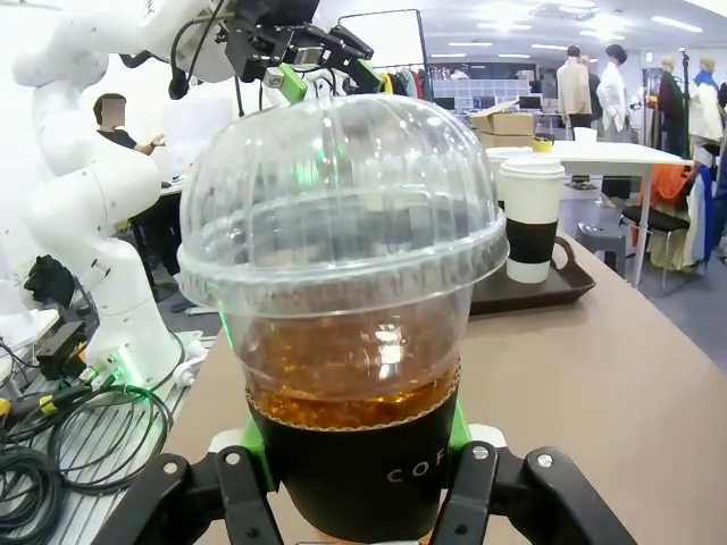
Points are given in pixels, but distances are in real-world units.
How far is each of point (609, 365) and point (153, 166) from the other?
72.3 cm

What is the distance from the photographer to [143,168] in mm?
596

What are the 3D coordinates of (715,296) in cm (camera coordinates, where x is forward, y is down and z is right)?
(194.0, 8.3, 222.5)

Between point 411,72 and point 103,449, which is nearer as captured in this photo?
point 103,449

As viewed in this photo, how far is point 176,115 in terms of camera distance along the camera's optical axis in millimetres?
2063

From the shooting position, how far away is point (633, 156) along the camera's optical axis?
1634 millimetres

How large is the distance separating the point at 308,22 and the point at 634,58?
6499 mm

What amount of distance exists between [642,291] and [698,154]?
2.036 metres

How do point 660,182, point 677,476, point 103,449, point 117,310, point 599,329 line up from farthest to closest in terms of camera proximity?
point 660,182, point 117,310, point 103,449, point 599,329, point 677,476

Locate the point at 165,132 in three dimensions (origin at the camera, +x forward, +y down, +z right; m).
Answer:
(2.033, -0.856, -1.127)

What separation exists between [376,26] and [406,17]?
34.3 centimetres

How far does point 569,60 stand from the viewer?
4.152 m

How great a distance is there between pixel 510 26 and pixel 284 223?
236.51 inches

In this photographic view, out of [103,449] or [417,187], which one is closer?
[417,187]

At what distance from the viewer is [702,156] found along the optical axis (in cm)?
278.9

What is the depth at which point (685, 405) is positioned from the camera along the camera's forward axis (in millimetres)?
300

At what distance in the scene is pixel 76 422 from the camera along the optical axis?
57.3cm

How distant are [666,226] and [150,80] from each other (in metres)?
3.587

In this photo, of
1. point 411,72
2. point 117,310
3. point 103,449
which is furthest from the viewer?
point 411,72

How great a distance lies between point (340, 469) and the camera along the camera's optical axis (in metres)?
0.097

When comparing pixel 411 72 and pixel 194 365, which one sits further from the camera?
pixel 411 72

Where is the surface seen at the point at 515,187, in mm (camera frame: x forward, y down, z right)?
(498, -124, 194)

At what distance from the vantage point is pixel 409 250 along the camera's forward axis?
8.1cm
